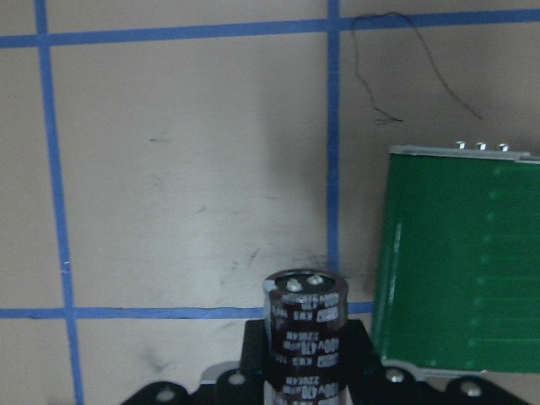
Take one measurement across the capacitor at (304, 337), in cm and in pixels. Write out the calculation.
Real size ≈ 2.8 cm
Endpoints: (267, 337), (343, 337)
Size in the image = 343 - 267 = 76 px
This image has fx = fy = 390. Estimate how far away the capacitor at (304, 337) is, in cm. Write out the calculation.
Distance = focal length * real size / size in the image = 390 * 2.8 / 76 = 14.4 cm
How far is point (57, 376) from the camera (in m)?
0.37
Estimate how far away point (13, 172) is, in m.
0.34
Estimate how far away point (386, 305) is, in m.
0.28
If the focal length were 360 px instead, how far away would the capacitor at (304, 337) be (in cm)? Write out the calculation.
Distance = focal length * real size / size in the image = 360 * 2.8 / 76 = 13.3 cm
